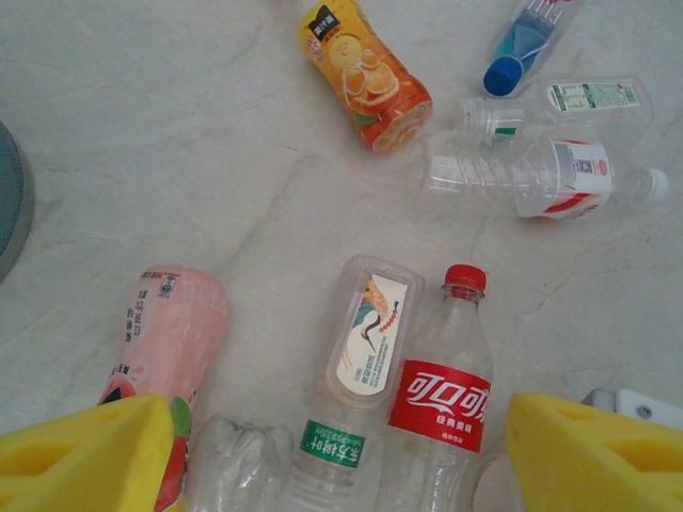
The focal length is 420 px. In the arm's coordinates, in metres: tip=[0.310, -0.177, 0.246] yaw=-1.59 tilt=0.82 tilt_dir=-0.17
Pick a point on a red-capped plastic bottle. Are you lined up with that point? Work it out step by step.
Red-capped plastic bottle: pixel (432, 442)
Spot straight below the gripper: (286, 414)
Offset right in the image ≈ 0.086 m
Offset up in the image ≈ -0.016 m
Image right, in the arm's axes = (cos(yaw), sin(yaw)) = (cos(-1.59), sin(-1.59)) = (-0.019, -1.000)
Image up, in the arm's axes = (-sin(yaw), cos(yaw)) = (1.000, -0.019)
Move = offset right * image right + offset up * image up = 0.086 * (-0.019, -1.000) + (-0.016) * (1.000, -0.019) = (-0.018, -0.086) m
New position = tip + move = (0.310, -0.177) + (-0.018, -0.086) = (0.292, -0.263) m
Distance to move = sqrt((-0.018)^2 + (-0.086)^2) = 0.088 m
Lined up (within 0.02 m)? 0.088 >= 0.02, so no
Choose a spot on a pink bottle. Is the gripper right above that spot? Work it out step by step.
Pink bottle: pixel (174, 330)
Spot straight below the gripper: (286, 414)
Offset right in the image ≈ -0.072 m
Offset up in the image ≈ 0.049 m
Image right, in the arm's axes = (cos(yaw), sin(yaw)) = (cos(-1.59), sin(-1.59)) = (-0.019, -1.000)
Image up, in the arm's axes = (-sin(yaw), cos(yaw)) = (1.000, -0.019)
Move = offset right * image right + offset up * image up = -0.072 * (-0.019, -1.000) + 0.049 * (1.000, -0.019) = (0.050, 0.071) m
New position = tip + move = (0.310, -0.177) + (0.050, 0.071) = (0.360, -0.106) m
Distance to move = sqrt(0.050^2 + 0.071^2) = 0.087 m
Lined up (within 0.02 m)? 0.087 >= 0.02, so no
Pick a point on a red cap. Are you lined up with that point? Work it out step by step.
Red cap: pixel (467, 276)
Spot straight below the gripper: (286, 414)
Offset right in the image ≈ 0.127 m
Offset up in the image ≈ 0.093 m
Image right, in the arm's axes = (cos(yaw), sin(yaw)) = (cos(-1.59), sin(-1.59)) = (-0.019, -1.000)
Image up, in the arm's axes = (-sin(yaw), cos(yaw)) = (1.000, -0.019)
Move = offset right * image right + offset up * image up = 0.127 * (-0.019, -1.000) + 0.093 * (1.000, -0.019) = (0.091, -0.129) m
New position = tip + move = (0.310, -0.177) + (0.091, -0.129) = (0.401, -0.306) m
Distance to move = sqrt(0.091^2 + (-0.129)^2) = 0.158 m
Lined up (within 0.02 m)? 0.158 >= 0.02, so no
